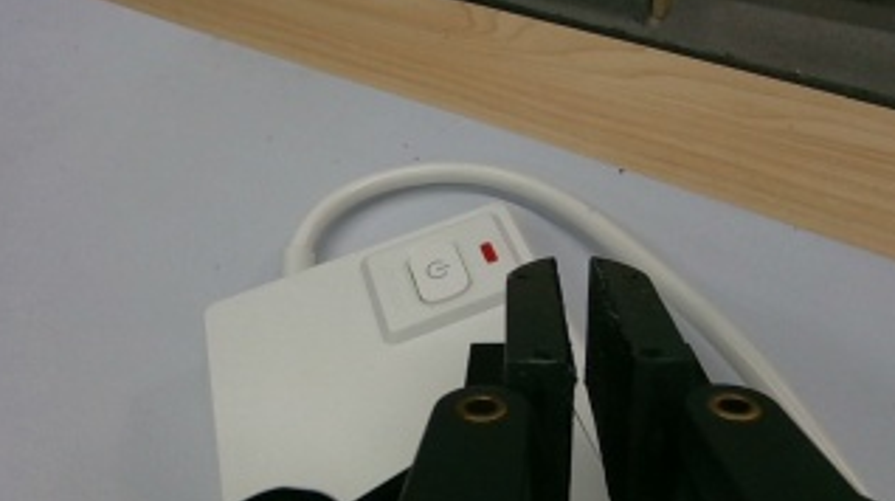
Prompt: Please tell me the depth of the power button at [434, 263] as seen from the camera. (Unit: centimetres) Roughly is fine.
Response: Approx. 16 centimetres.

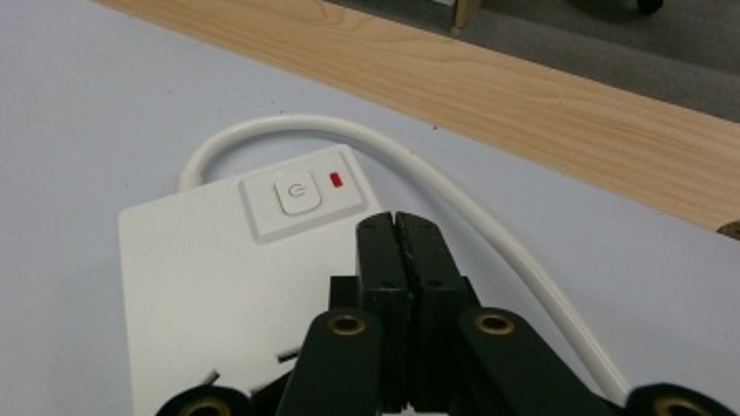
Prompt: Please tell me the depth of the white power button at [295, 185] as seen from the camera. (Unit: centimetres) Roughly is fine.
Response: Approx. 15 centimetres.

